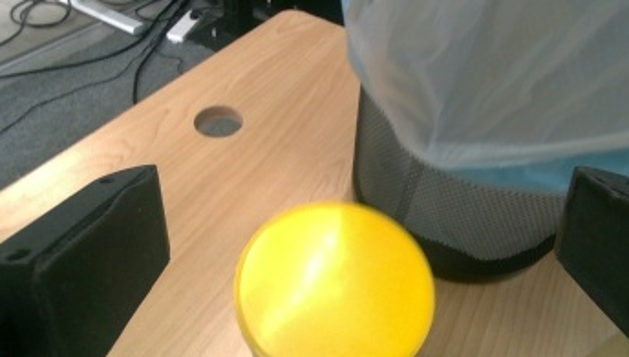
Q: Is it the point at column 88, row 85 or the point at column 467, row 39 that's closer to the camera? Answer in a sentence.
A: The point at column 467, row 39 is closer.
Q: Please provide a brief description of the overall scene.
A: A round-topped yellow object sits between two dark gripper jaws above a light wood-look tabletop with a round hole in it. Behind it stands a dark mesh bin with a translucent pale liner. Cables lie on the grey floor beyond the table.
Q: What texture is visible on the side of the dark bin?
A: The side of the bin has a fine mesh texture.
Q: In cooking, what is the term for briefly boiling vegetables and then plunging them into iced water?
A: Blanching.
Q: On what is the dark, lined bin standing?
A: On a wood-look tabletop.
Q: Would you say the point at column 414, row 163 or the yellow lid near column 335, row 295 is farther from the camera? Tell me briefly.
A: The point at column 414, row 163.
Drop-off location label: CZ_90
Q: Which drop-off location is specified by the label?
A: The specified drop-off location is CZ_90.
